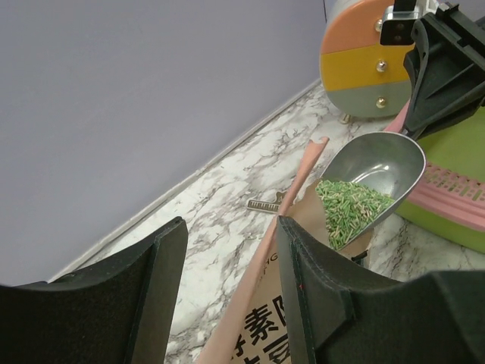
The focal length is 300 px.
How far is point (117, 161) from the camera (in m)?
0.610
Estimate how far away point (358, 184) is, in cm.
29.0
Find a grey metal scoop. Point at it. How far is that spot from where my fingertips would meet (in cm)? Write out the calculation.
Where the fingertips would meet: pixel (230, 223), depth ~ 14.9 cm
Grey metal scoop: pixel (383, 161), depth ~ 30.2 cm
Forward = object depth - fingertip depth = 30.2 - 14.9 = 15.3 cm
Right of the fingertips ~ 14.8 cm
Down from the fingertips ~ -4.4 cm
Straight-line distance = sqrt(forward**2 + right**2 + down**2) = sqrt(15.3**2 + 14.8**2 + (-4.4)**2) = 21.7 cm
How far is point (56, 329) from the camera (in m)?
0.050
